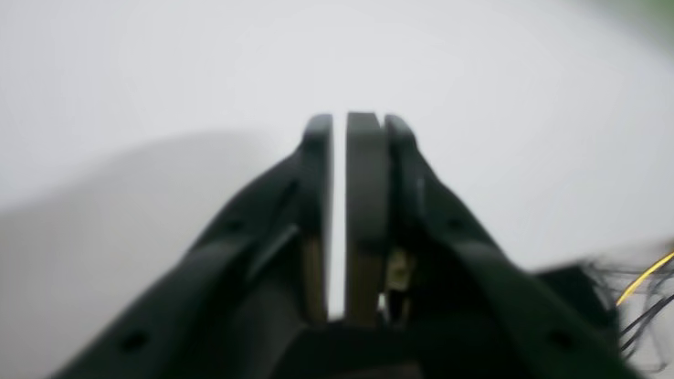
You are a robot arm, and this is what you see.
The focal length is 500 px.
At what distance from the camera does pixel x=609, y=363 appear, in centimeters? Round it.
6

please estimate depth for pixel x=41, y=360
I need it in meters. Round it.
0.21

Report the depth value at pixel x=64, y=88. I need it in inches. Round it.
6

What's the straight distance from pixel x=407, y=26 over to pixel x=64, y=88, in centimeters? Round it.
11

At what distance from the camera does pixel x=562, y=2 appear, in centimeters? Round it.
12

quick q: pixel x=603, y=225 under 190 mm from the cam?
yes

